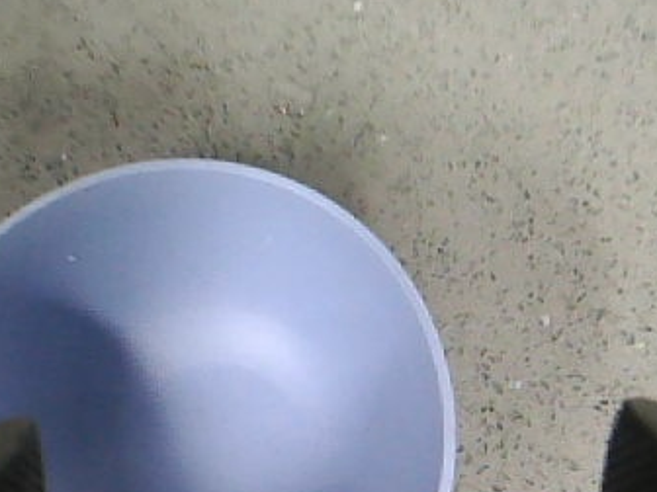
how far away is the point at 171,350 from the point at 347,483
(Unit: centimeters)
7.2 cm
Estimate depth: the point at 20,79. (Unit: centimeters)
37.4 cm
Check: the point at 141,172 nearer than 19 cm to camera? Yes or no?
No
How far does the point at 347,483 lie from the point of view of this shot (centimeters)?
28.7 cm
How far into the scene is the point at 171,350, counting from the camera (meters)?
0.313 m
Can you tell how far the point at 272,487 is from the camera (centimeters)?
29.8 cm
